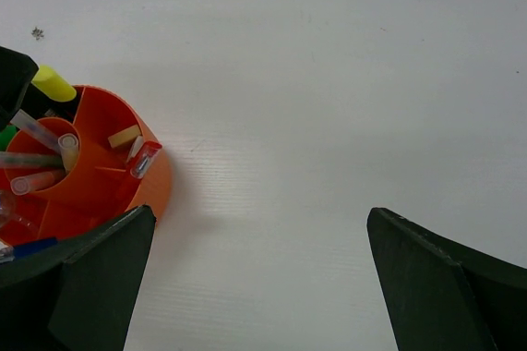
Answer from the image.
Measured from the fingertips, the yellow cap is 0.226 metres away.
